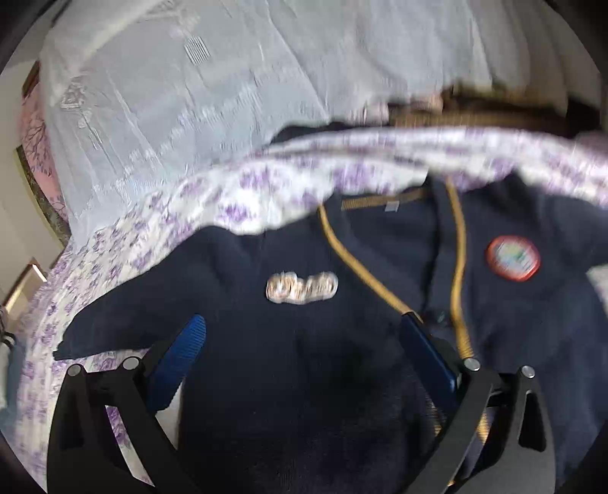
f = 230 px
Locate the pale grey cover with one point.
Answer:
(182, 95)
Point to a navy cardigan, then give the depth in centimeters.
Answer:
(304, 361), 12.0 cm
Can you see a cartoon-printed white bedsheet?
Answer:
No
